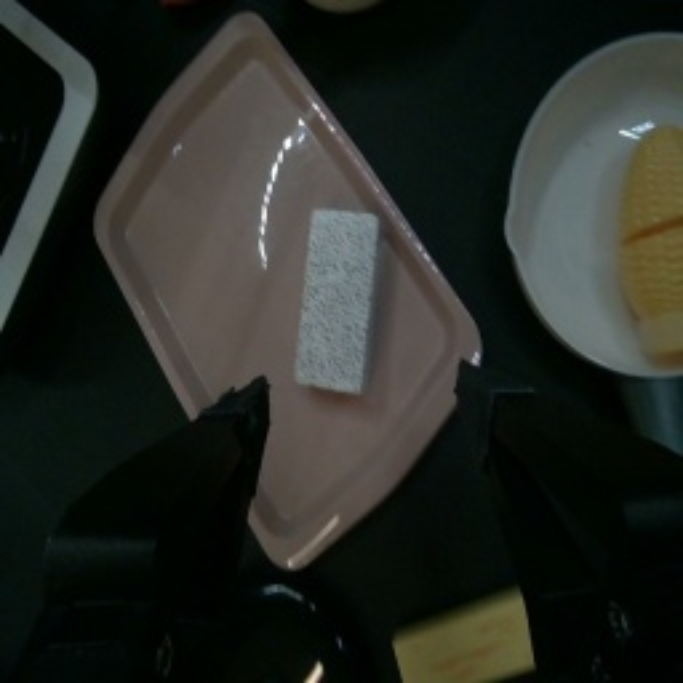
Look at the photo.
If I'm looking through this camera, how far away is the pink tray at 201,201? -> 10.4 inches
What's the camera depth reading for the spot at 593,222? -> 8.4 inches
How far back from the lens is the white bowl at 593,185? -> 8.4 inches
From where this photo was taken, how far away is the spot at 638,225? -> 7.5 inches
